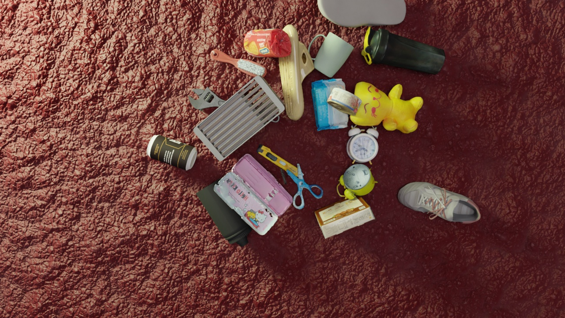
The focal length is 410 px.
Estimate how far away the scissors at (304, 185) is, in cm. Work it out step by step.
Edge pixels: (298, 163), (318, 198)
Real size across the view ~ 11.8 cm
Size in the image = sqrt((318 - 298)**2 + (198 - 163)**2) = 40 px
Depth = focal length * real size / size in the image = 410 * 11.8 / 40 = 121.0 cm
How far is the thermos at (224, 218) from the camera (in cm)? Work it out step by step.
Edge pixels: (204, 187), (245, 245)
Real size across the view ~ 20.4 cm
Size in the image = sqrt((245 - 204)**2 + (245 - 187)**2) = 71 px
Depth = focal length * real size / size in the image = 410 * 20.4 / 71 = 117.8 cm
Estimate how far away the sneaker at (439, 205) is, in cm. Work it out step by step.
Edge pixels: (399, 189), (479, 219)
Real size across the view ~ 24.4 cm
Size in the image = sqrt((479 - 399)**2 + (219 - 189)**2) = 85 px
Depth = focal length * real size / size in the image = 410 * 24.4 / 85 = 117.7 cm
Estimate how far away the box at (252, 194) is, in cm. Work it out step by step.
Edge pixels: (227, 173), (277, 220)
Real size across the view ~ 19.7 cm
Size in the image = sqrt((277 - 227)**2 + (220 - 173)**2) = 69 px
Depth = focal length * real size / size in the image = 410 * 19.7 / 69 = 117.1 cm
